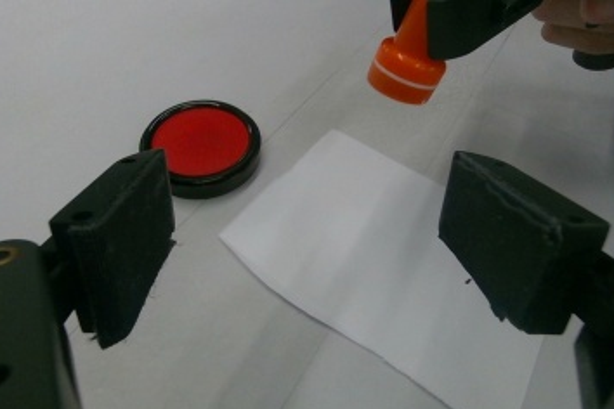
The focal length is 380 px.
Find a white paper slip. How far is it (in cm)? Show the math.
Position in the image: (332, 236)
Edge pixels: (272, 183), (537, 356)
Size in the image = √((537 − 272)² + (356 − 183)²) = 316 px
Real size ≈ 15.1 cm
Distance from the camera = focal length × real size / size in the image = 380 × 15.1 / 316 = 18.2 cm
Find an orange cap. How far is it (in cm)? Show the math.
Position in the image: (406, 73)
Edge pixels: (390, 38), (445, 71)
Size in the image = √((445 − 390)² + (71 − 38)²) = 64 px
Real size ≈ 2.3 cm
Distance from the camera = focal length × real size / size in the image = 380 × 2.3 / 64 = 13.7 cm
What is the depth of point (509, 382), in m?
0.16
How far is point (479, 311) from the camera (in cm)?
17.6
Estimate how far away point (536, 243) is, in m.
0.06
